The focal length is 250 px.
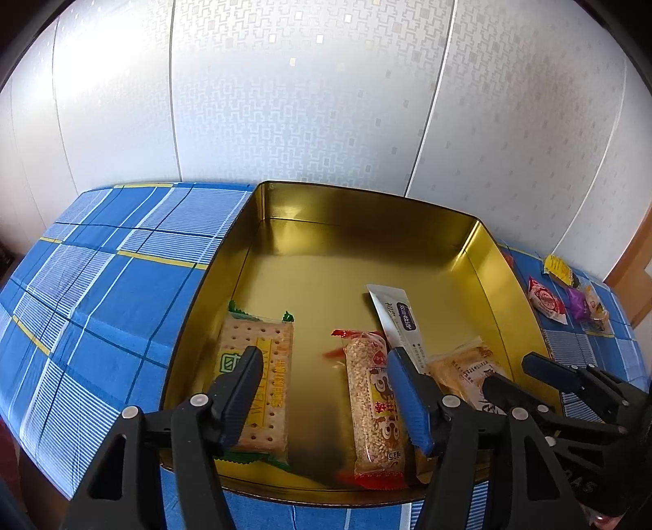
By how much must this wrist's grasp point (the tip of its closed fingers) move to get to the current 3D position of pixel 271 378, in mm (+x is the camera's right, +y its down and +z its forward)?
(-33, 25, 14)

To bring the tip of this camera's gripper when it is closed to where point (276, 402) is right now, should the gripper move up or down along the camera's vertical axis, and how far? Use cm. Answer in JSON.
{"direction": "down", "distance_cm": 3.7}

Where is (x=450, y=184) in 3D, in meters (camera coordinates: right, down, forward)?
(0.202, -0.159, 0.343)

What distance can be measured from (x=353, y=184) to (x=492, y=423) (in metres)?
0.37

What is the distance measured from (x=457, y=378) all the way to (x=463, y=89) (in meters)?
0.36

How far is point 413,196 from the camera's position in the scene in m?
0.37

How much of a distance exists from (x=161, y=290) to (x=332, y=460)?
21.3cm

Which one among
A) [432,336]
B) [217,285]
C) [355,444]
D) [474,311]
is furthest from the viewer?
[474,311]

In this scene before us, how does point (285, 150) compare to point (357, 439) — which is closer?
point (357, 439)

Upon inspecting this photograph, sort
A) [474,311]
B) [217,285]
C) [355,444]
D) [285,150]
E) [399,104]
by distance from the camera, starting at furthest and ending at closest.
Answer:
[285,150] > [399,104] > [474,311] > [217,285] > [355,444]

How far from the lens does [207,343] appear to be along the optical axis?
0.17m

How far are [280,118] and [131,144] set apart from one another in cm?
30.6

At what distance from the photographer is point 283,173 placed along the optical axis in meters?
0.36

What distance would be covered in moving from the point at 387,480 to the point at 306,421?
68mm

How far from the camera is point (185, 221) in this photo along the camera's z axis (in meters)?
0.28

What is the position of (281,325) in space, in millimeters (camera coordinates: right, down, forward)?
(-30, 29, 170)

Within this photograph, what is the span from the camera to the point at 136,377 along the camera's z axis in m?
0.15

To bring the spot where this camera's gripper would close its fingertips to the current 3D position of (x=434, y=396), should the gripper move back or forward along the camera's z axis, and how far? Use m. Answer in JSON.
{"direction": "back", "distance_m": 0.055}

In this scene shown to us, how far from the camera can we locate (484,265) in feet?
0.84

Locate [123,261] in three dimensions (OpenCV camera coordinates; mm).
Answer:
(-241, -26, 226)

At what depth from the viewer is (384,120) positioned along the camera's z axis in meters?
0.29

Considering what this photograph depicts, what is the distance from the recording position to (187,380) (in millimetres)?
137

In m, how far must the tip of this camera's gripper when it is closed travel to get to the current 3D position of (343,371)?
0.06

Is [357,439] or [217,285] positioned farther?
[217,285]

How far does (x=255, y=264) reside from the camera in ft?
0.79

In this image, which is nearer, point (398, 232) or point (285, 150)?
point (398, 232)

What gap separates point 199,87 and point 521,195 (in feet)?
1.84
